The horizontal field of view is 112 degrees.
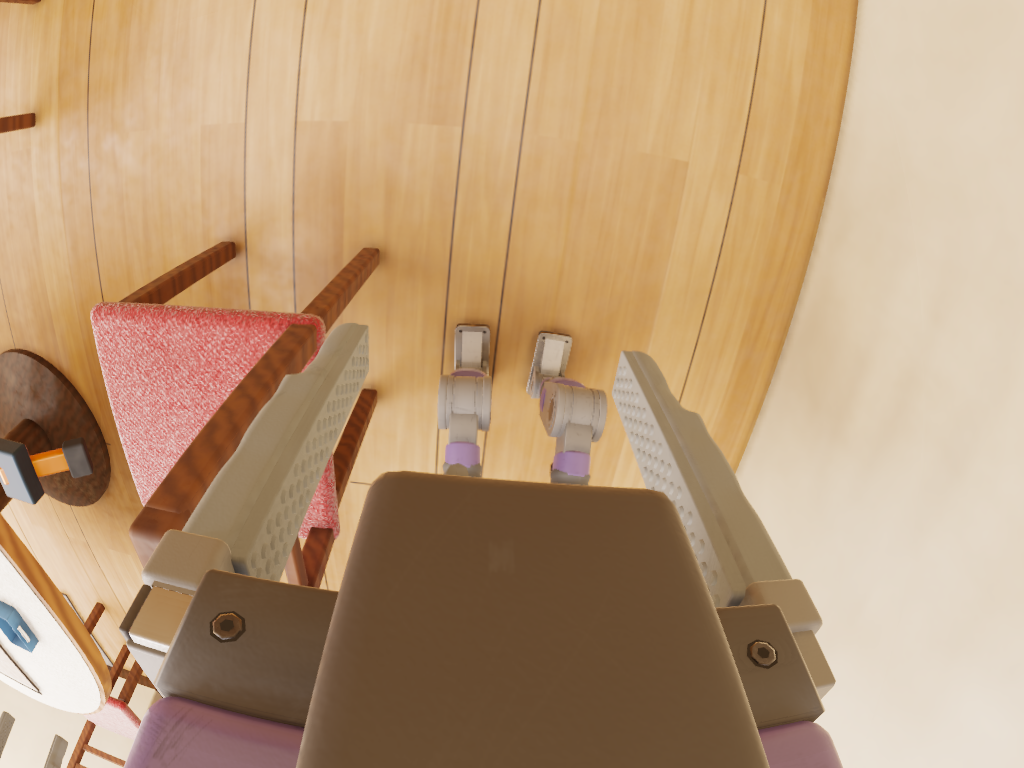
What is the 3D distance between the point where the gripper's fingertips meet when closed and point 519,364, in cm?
116.6

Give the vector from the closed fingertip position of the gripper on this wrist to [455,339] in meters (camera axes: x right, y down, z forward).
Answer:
(-0.132, -0.101, 1.102)

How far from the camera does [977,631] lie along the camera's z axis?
55.1 cm

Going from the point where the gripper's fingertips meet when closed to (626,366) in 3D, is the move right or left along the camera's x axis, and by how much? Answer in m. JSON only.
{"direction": "right", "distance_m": 0.041}

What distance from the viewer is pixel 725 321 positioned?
1287 mm

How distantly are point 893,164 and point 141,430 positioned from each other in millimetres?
1612

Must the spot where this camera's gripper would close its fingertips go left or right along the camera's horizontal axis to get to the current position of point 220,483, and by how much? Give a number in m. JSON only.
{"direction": "left", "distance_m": 0.049}

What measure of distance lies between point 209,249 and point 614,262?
0.969 metres

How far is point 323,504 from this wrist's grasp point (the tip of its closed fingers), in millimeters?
813

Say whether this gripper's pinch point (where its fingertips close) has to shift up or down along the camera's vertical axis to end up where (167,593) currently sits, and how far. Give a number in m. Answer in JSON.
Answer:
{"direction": "down", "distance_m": 0.039}

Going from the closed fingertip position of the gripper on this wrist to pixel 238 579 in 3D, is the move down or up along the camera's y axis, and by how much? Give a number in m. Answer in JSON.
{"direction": "down", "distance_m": 0.033}

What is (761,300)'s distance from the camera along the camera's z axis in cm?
126.0

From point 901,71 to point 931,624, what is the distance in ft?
3.705

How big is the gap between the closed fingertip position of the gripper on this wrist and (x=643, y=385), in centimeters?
4.9

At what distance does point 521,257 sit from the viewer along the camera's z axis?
1201 mm

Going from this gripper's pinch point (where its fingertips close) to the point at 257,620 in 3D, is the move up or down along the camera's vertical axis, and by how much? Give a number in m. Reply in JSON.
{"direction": "down", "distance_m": 0.036}

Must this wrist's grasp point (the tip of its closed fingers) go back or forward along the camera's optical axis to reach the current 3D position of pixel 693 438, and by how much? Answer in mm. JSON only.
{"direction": "back", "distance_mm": 46}

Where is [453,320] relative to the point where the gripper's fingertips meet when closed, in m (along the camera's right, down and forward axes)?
(-0.137, -0.148, 1.103)

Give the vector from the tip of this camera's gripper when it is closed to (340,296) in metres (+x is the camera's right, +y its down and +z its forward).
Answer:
(-0.296, -0.146, 0.711)

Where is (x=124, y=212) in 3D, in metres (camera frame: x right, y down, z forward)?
(-1.037, -0.459, 1.083)
